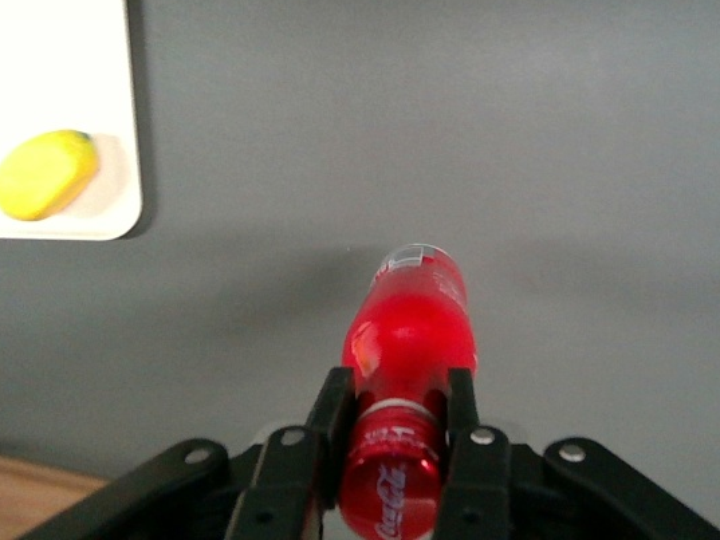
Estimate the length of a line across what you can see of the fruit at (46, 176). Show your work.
Real span ≈ 5.6 cm
Endpoints: (28, 140), (62, 208)
Span in the image = √((62 − 28)² + (208 − 140)²) = 76 px
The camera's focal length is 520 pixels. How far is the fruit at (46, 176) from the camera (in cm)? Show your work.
Depth = focal length × real span / span in the image = 520 × 5.6 / 76 = 38.3 cm
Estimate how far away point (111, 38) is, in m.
0.402
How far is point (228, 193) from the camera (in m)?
0.437
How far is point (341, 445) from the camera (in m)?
0.128
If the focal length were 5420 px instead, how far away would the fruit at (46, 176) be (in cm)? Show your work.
Depth = focal length × real span / span in the image = 5420 × 5.6 / 76 = 399.4 cm
